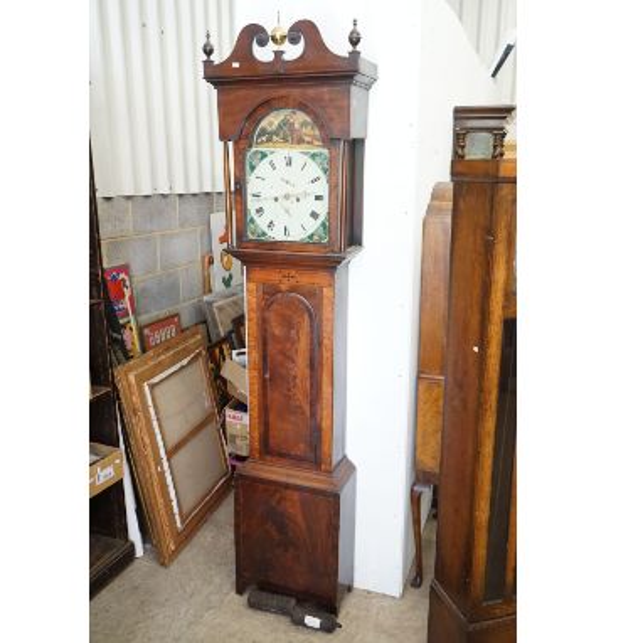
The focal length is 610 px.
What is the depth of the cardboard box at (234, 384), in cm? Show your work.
Opposite edges: (227, 359), (246, 404)
True span ≈ 21.7 cm
Span in pixels = √((246 - 227)² + (404 - 359)²) = 49 px
Distance = focal length · true span / span in pixels = 610 · 21.7 / 49 = 270.1 cm
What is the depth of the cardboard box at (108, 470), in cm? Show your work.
Opposite edges: (92, 442), (92, 498)
True span ≈ 19.9 cm
Span in pixels = 498 - 442 = 56 px
Distance = focal length · true span / span in pixels = 610 · 19.9 / 56 = 216.8 cm
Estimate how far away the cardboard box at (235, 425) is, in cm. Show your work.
Opposite edges: (236, 402), (237, 457)
True span ≈ 24.9 cm
Span in pixels = √((237 - 236)² + (457 - 402)²) = 55 px
Distance = focal length · true span / span in pixels = 610 · 24.9 / 55 = 276.2 cm
